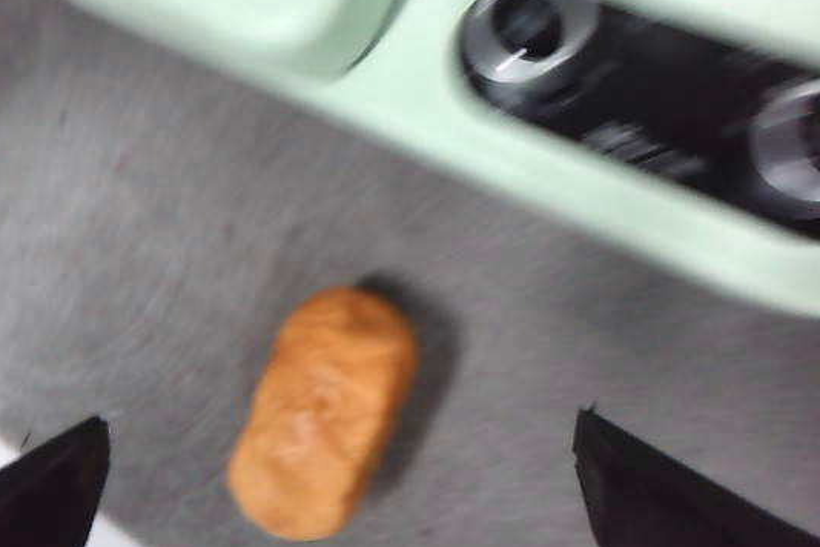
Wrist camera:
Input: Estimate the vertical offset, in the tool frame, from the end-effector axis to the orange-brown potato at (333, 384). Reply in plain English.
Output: The up/down move of the end effector in its own frame that lines it up with the orange-brown potato at (333, 384) is 53 mm down.
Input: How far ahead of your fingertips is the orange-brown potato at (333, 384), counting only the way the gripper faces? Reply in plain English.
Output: Only counting the approach direction, the orange-brown potato at (333, 384) is forward of the fingertip plane by 107 mm.
